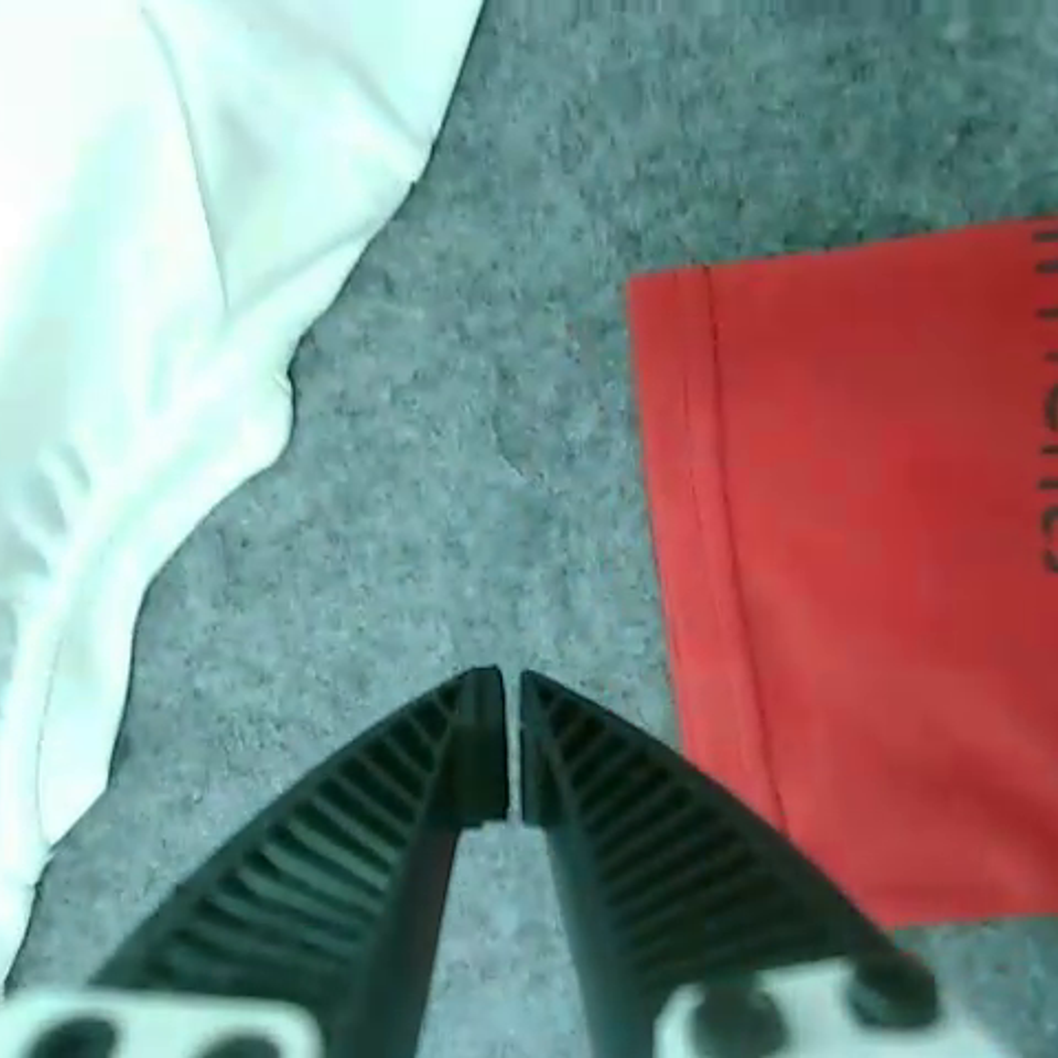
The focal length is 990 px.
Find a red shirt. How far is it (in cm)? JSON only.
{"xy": [918, 554], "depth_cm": 21.6}
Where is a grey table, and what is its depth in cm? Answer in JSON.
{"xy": [501, 397], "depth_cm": 21.9}
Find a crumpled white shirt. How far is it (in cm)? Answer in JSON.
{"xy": [60, 331], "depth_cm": 18.8}
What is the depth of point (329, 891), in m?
0.091
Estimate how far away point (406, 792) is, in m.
0.107
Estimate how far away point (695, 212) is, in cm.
21.0
